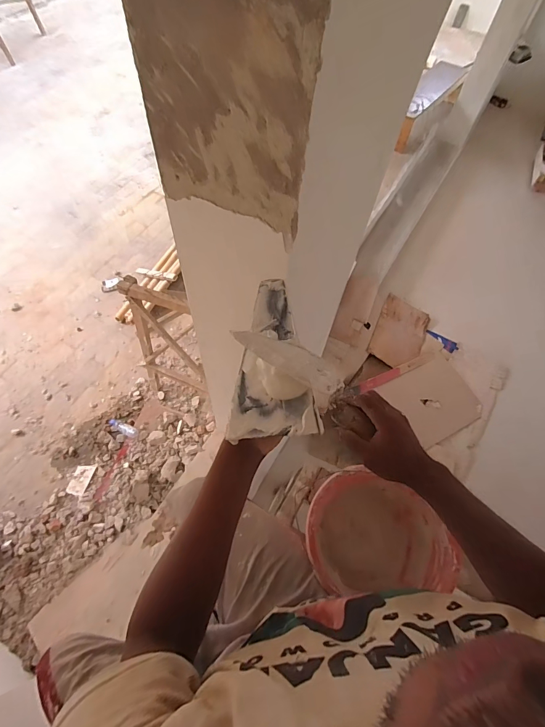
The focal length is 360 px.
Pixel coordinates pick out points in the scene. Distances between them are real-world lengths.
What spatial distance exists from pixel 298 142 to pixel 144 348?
186.9cm

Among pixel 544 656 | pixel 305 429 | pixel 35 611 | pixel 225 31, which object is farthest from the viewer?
pixel 35 611

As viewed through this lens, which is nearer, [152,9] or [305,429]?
[305,429]

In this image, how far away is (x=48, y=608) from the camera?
193.5 centimetres

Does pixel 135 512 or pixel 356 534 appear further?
pixel 135 512

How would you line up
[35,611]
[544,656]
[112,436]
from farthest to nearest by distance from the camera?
[112,436], [35,611], [544,656]

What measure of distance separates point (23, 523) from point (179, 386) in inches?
48.43

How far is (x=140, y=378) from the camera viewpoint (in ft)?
8.766

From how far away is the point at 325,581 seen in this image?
56.0 cm

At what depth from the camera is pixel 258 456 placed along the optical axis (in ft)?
1.503

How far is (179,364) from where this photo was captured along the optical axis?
2.756 meters

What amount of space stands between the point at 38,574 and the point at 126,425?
0.929 m

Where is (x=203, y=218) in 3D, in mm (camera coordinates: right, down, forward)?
(-157, -331, 822)

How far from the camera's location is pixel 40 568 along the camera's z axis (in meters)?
2.023

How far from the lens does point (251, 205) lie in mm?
652

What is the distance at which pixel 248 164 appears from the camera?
0.593 m

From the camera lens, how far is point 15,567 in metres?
2.008

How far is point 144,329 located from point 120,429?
0.809m

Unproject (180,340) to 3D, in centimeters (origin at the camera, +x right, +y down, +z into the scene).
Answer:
(-66.1, -16.2, 259.4)

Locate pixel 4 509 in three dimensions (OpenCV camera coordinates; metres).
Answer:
(-1.617, 0.878, 2.163)

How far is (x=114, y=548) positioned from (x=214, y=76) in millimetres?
2258

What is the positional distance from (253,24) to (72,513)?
247.4 cm
